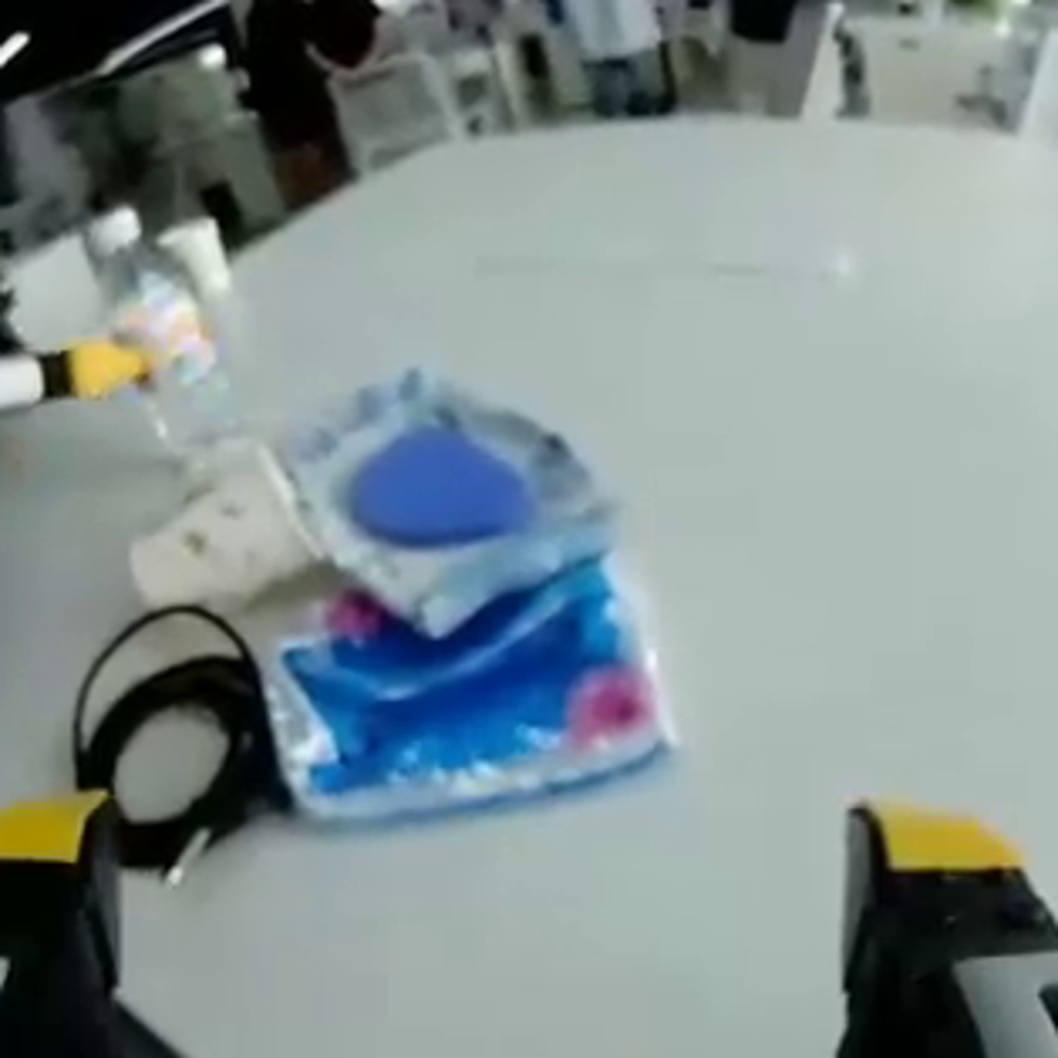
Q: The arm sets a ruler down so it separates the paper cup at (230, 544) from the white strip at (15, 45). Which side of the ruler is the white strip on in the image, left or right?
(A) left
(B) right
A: A
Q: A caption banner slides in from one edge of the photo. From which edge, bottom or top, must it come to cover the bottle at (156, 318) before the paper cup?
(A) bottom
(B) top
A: B
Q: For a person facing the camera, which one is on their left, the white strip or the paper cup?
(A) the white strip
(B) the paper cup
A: B
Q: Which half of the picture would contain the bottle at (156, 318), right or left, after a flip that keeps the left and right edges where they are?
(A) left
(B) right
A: A
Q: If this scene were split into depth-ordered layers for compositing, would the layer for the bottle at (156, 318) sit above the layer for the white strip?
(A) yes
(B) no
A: A
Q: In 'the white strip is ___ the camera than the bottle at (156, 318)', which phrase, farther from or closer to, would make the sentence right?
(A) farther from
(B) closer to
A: A
